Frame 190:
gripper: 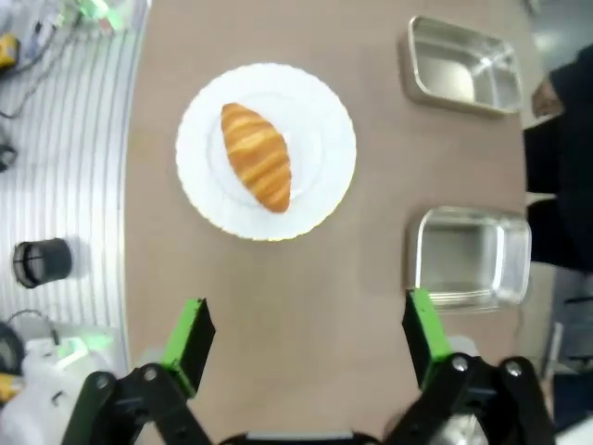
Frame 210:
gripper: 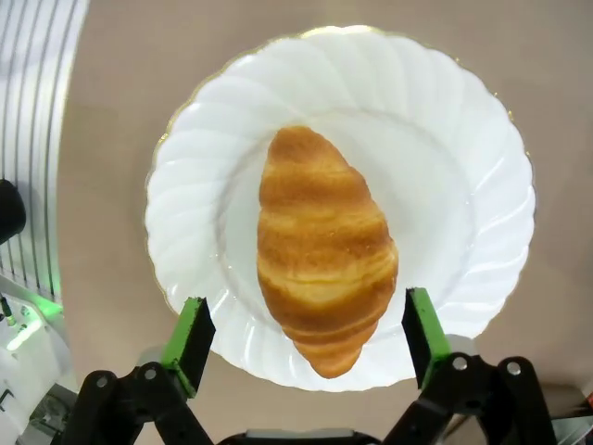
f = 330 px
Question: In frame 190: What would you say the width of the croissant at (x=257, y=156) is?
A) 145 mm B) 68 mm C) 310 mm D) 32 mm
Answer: B

